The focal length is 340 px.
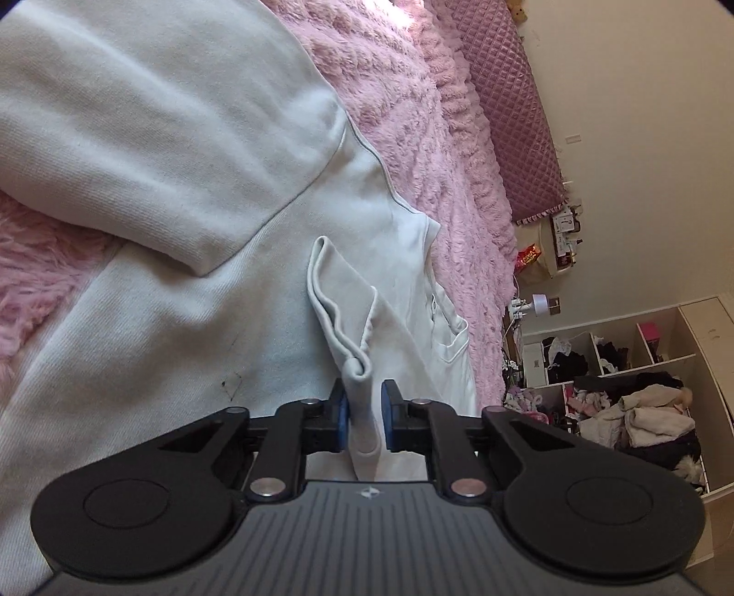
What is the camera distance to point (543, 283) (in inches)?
91.52

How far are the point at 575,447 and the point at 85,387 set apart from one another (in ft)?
0.413

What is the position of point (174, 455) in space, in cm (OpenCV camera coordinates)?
(-4.4, 3.4, 6.3)

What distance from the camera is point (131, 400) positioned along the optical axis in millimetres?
80

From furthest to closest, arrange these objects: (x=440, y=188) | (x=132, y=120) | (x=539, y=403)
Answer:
(x=539, y=403) → (x=440, y=188) → (x=132, y=120)

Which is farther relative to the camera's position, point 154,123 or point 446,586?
point 154,123

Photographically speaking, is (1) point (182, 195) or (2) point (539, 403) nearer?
(1) point (182, 195)

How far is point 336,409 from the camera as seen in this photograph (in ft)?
0.356

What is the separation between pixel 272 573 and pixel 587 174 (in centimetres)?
240.5

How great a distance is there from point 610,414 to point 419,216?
7.381ft

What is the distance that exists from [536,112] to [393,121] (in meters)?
1.587

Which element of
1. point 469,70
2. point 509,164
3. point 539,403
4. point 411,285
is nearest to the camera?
point 411,285

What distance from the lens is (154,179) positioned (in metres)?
0.091

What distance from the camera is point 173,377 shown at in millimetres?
95

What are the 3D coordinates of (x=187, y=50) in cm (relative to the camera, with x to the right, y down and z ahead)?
(-7.9, -11.1, 10.2)

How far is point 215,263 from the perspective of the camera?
0.115 metres

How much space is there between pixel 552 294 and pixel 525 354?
1.853 feet

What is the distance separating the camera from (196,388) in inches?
4.09

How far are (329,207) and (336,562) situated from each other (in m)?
0.189

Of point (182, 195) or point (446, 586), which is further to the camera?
point (182, 195)

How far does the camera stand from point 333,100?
225mm

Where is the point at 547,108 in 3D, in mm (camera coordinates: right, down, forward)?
(1066, -1183, 1611)

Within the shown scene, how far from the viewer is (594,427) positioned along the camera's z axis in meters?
1.774
